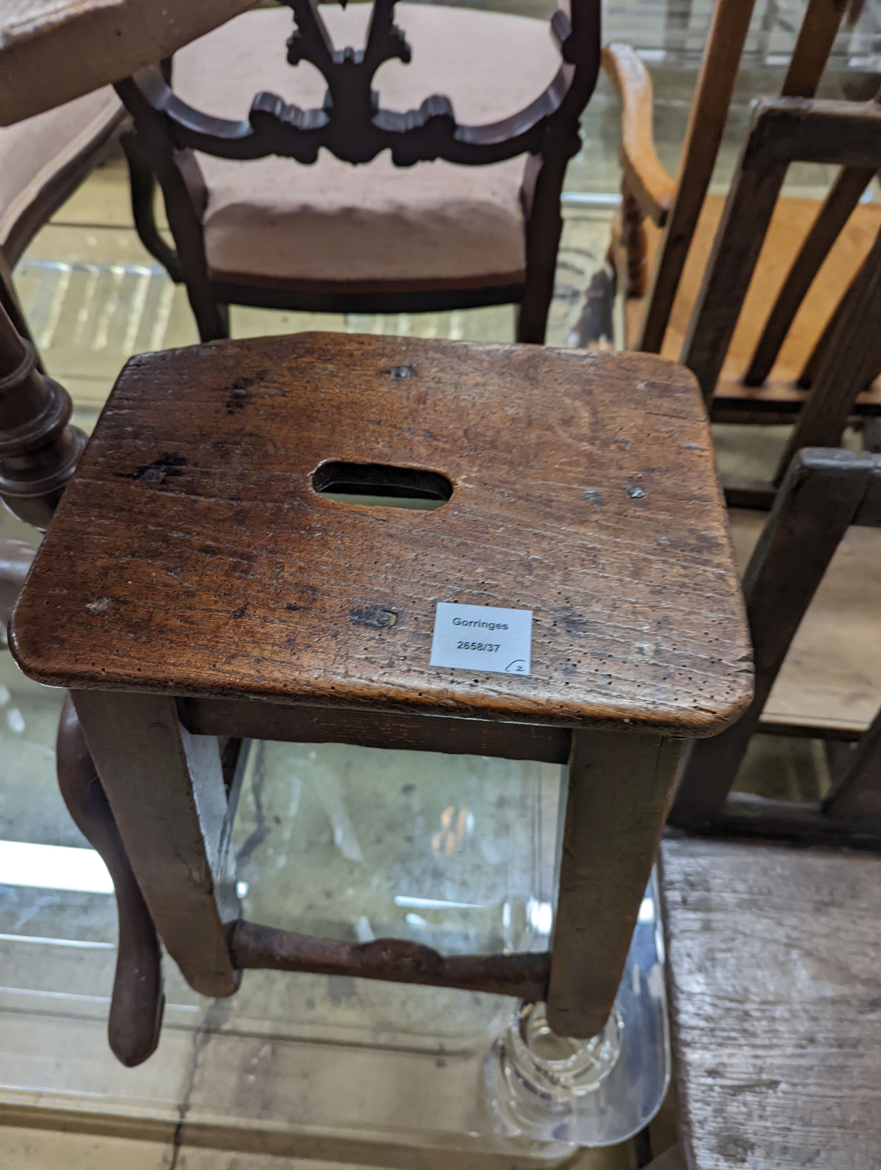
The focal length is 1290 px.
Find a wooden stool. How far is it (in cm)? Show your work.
Position in the image: (350, 597)
Edge pixels: (22, 597), (742, 626)
Size in pixels = √((742 − 22)² + (626 − 597)²) = 721 px
Actual size ≈ 35.0 cm
Distance = focal length × actual size ÷ size in pixels = 1290 × 35.0 ÷ 721 = 62.6 cm
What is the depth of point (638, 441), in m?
0.65
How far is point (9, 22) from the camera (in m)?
0.51
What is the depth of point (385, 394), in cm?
66.8
